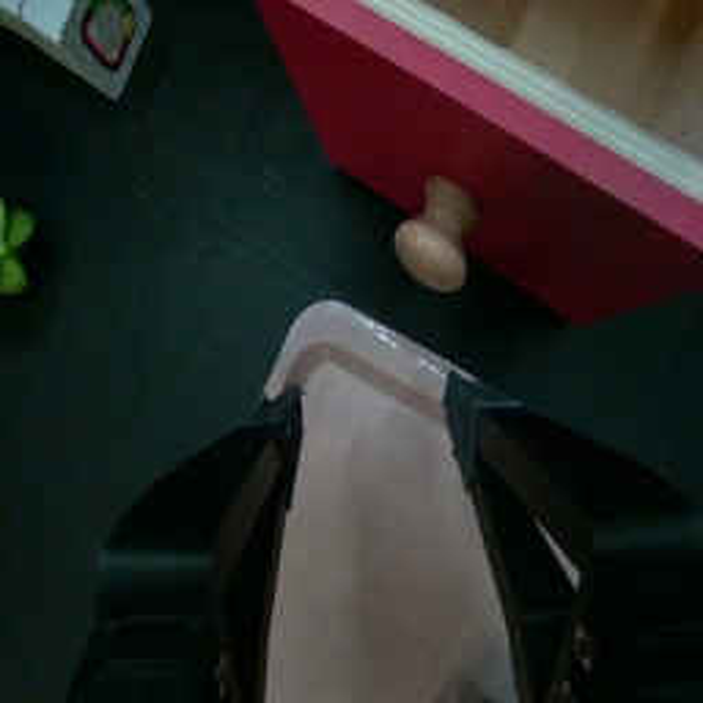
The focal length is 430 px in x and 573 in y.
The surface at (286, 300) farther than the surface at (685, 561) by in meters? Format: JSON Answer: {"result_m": 0.141}
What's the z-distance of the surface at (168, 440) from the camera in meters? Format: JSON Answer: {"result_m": 0.221}
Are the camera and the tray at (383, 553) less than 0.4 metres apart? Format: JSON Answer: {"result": true}
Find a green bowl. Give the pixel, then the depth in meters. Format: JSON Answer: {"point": null, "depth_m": null}
